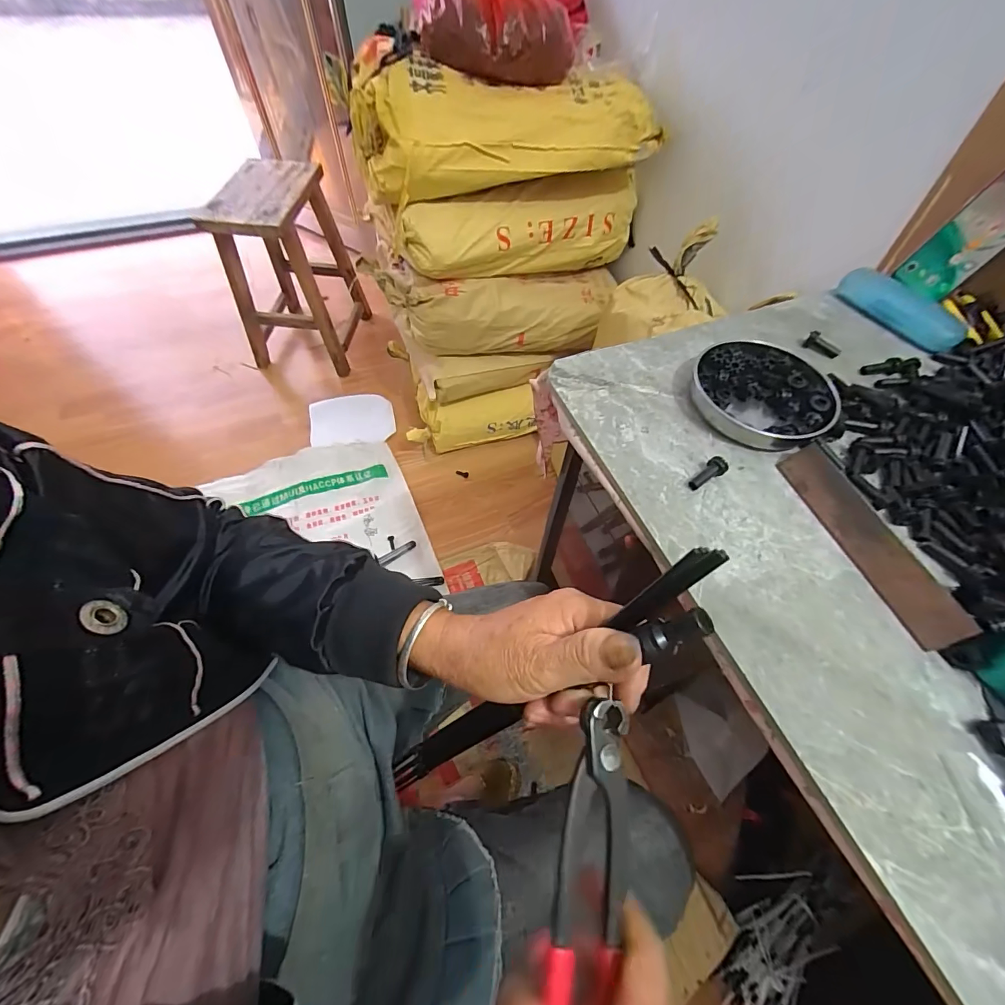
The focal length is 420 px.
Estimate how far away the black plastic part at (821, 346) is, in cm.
50.1
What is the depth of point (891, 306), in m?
0.518
